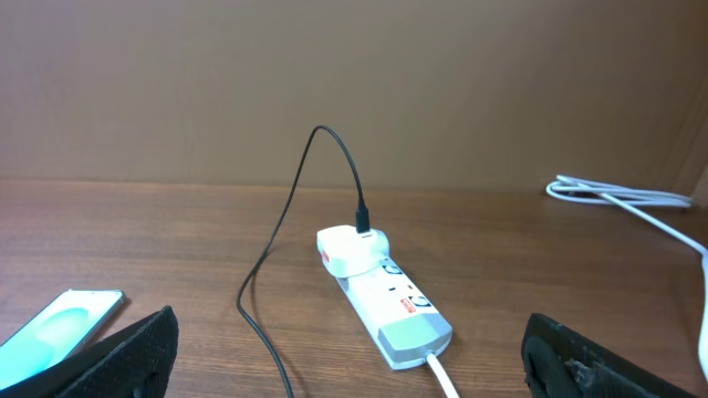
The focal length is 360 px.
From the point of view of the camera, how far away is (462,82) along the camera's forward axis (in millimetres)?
567

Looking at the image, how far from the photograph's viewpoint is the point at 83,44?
1.870 feet

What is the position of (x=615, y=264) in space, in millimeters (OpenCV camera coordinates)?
(330, 83, 443)

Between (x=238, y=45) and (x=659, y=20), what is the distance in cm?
62.4

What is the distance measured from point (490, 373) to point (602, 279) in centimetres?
21.8

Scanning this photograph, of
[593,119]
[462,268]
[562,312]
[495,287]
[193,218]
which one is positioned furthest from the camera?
[593,119]

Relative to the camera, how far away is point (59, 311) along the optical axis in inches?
14.04

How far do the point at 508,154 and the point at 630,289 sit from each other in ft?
0.92

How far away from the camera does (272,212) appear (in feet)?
1.84

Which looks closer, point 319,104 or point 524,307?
point 524,307

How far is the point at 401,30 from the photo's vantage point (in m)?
0.54

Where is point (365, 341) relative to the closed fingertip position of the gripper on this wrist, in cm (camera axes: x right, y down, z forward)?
(1.4, 9.8, 23.7)

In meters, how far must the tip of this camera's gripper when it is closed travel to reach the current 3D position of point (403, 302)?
0.26

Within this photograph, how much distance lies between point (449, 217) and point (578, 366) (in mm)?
489

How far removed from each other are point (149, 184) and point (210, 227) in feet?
0.74

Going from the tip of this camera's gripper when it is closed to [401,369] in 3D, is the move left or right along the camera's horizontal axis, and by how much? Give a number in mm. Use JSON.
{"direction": "right", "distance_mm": 43}

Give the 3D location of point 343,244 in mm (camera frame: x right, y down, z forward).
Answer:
(-7, 49, 376)

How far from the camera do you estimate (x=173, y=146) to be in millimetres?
639

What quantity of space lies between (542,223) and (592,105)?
0.708 feet

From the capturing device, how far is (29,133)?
0.64m

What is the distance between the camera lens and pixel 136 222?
1.733 ft

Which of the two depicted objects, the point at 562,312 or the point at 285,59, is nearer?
the point at 562,312

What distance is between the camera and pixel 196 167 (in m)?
0.66

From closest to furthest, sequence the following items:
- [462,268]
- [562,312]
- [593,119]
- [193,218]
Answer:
1. [562,312]
2. [462,268]
3. [193,218]
4. [593,119]

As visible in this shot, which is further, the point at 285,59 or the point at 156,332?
the point at 285,59

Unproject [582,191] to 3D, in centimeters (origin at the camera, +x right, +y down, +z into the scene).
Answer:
(39.9, -1.1, 61.4)

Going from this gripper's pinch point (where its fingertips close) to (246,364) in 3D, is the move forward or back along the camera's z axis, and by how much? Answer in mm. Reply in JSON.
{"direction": "forward", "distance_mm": 212}
